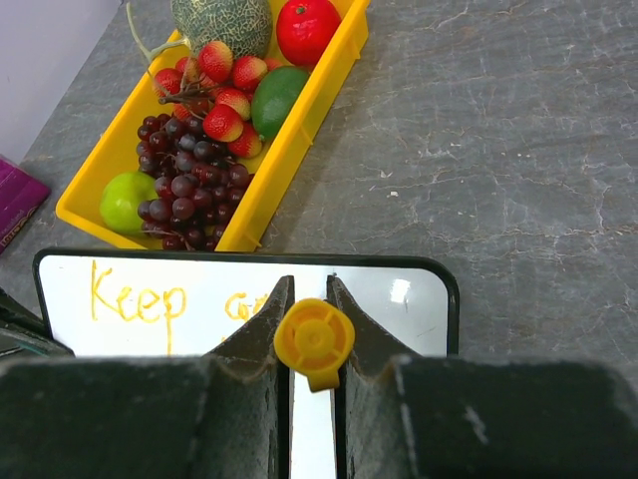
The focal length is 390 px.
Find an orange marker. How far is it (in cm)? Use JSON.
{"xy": [314, 342], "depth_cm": 8.1}
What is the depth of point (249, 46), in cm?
45.2
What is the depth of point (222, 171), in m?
0.405
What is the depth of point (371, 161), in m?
0.402
